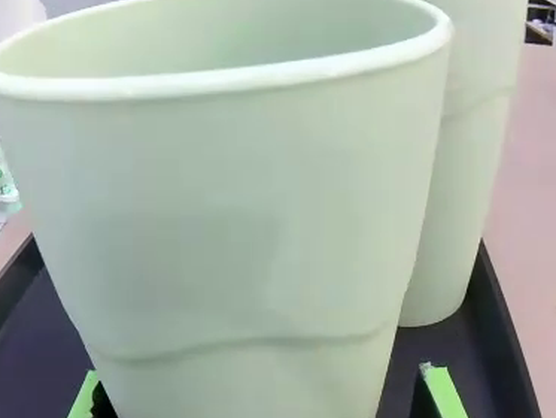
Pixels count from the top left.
[request] Distance of the spot at pixel (x=36, y=357) from the lens?
[reply] 9.2 in
[request] What distance is the spot at pixel (x=286, y=21) from the camera at?
[reply] 4.9 in
[request] What's the range from the camera to the spot at pixel (x=252, y=2)?
[reply] 4.8 in
[request] Camera distance of the spot at pixel (x=555, y=108)?
[reply] 19.6 in
